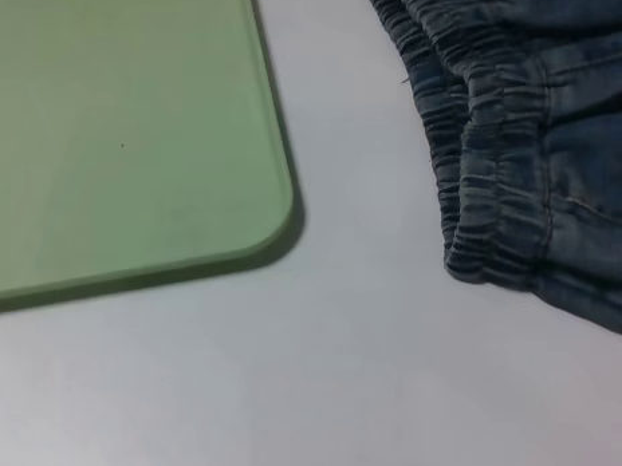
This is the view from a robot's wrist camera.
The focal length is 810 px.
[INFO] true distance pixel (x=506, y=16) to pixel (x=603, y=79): 62 mm.
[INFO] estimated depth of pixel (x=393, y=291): 399 mm.
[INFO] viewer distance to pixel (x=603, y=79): 436 mm.
